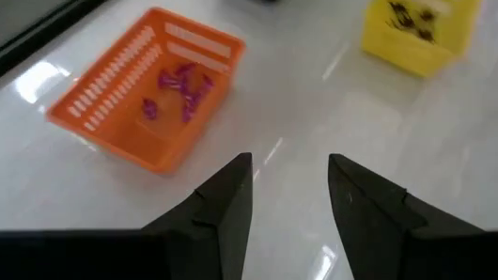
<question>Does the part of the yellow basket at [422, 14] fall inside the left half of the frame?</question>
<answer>no</answer>
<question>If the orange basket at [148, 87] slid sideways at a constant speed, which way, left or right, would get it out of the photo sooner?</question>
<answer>left</answer>
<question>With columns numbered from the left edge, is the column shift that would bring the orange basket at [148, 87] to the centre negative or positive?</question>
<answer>positive</answer>
